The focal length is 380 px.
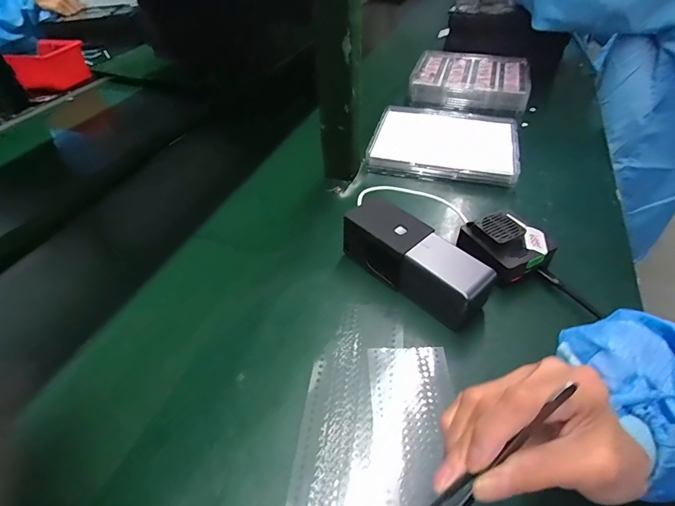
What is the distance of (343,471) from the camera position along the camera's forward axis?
0.288 metres

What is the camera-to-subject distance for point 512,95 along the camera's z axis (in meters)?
0.658

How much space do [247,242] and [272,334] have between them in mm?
155

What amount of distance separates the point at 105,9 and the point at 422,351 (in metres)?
1.238

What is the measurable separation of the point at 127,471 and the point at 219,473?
62 mm

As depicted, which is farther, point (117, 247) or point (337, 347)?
point (117, 247)

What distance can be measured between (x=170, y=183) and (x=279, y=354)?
2.018 feet

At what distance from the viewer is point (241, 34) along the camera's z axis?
1.069 metres

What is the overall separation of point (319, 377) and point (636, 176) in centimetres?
75.9

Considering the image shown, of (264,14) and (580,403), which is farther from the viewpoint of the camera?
(264,14)

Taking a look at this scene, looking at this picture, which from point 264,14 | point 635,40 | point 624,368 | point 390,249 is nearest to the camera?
point 624,368

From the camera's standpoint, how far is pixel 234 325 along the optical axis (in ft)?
1.278

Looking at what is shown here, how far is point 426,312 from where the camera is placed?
390 millimetres

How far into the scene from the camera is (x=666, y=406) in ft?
0.716

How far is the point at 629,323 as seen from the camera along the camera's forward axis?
0.266 meters

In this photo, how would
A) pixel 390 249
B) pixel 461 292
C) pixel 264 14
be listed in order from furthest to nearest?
pixel 264 14 > pixel 390 249 > pixel 461 292

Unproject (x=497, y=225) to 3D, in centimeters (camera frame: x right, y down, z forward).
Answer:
(17.1, -2.9, 41.2)

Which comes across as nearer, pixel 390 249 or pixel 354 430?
pixel 354 430

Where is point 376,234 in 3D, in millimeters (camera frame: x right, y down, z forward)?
(39, -18, 387)

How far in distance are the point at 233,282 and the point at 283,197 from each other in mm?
149

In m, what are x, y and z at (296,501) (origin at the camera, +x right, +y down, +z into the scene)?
(-0.030, 0.178, 0.275)

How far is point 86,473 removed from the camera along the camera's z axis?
260 millimetres

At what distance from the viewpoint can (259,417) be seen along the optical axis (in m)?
0.318
